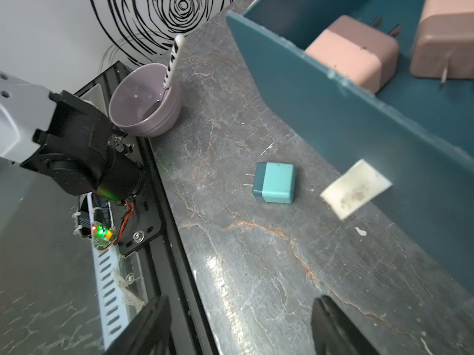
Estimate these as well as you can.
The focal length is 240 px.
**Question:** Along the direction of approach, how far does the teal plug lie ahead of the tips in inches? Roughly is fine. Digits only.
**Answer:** 7

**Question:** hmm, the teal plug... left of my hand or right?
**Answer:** right

